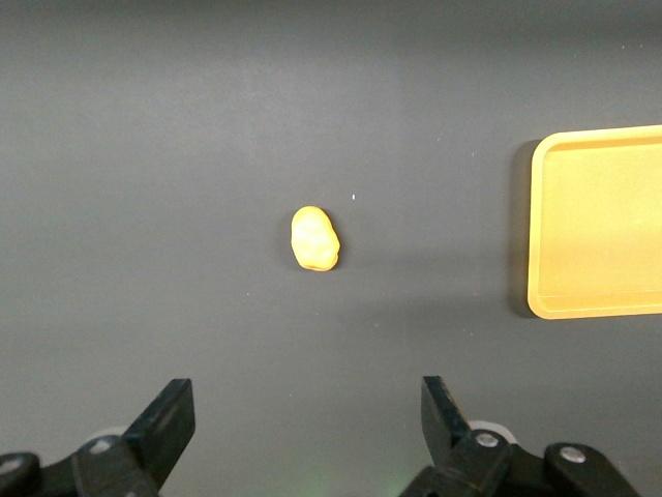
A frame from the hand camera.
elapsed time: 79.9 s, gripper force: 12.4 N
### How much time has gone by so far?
The elapsed time is 79.9 s.

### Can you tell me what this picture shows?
A small yellow lump sits on a plain grey surface, with a yellow tray at the right edge and two black gripper fingers at the bottom.

### What is the true 3D distance from the spot at column 169, row 270 to the point at column 314, row 239? Answer in mm. A rough figure will do. Digits only.
241

### Distance of the point at column 314, row 239 from camera < 400 mm? Return a boolean.
False

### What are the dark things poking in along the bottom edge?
Black gripper fingers

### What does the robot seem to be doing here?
It may be about to pick up the small object and put it in the tray, though the photo alone doesn't confirm that.

